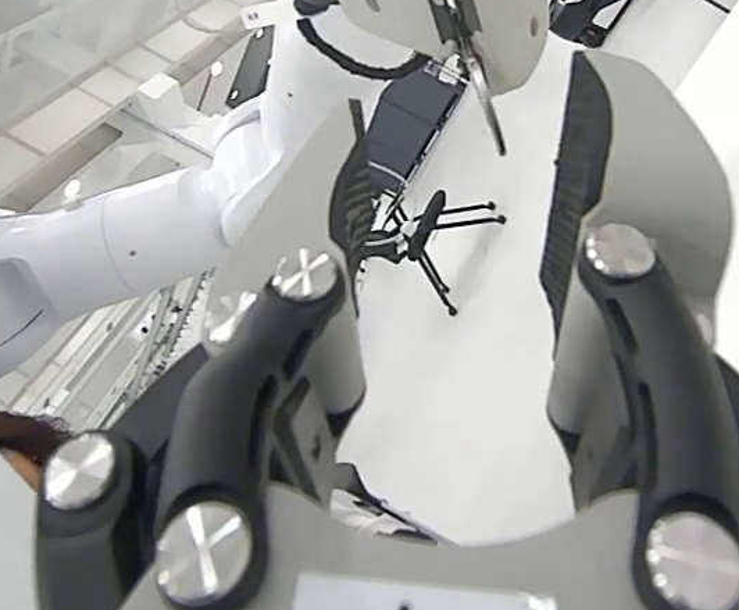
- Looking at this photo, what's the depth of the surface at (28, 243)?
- 22.2 inches, roughly.
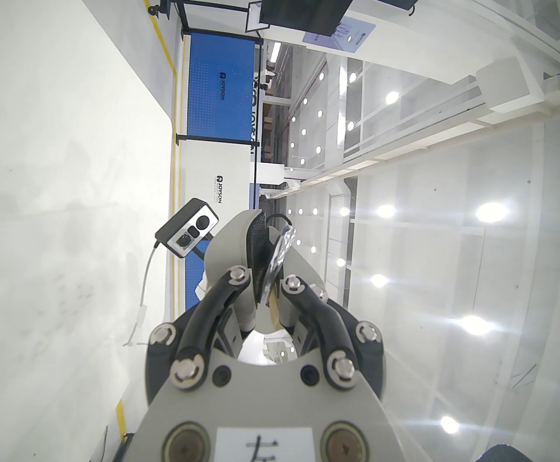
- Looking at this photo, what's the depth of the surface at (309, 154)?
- 302.0 inches, roughly.
